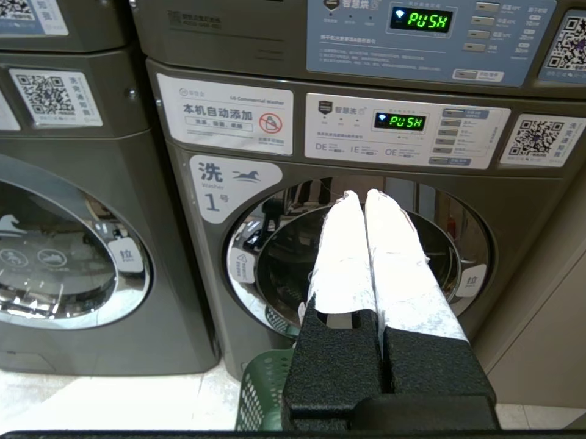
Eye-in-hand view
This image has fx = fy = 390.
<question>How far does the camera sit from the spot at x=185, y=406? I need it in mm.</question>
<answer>The spot at x=185, y=406 sits about 1179 mm away.</answer>
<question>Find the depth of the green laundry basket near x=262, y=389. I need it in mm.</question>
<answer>The green laundry basket near x=262, y=389 sits about 961 mm away.</answer>
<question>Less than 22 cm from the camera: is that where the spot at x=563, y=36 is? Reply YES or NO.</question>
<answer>NO.</answer>
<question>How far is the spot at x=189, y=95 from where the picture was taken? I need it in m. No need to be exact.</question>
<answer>Somewhere near 0.56 m.</answer>
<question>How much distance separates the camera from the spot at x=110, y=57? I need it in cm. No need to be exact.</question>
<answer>It's 57 cm away.</answer>
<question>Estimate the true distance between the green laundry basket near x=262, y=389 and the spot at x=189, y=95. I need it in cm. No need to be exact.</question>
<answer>It's about 71 cm.</answer>
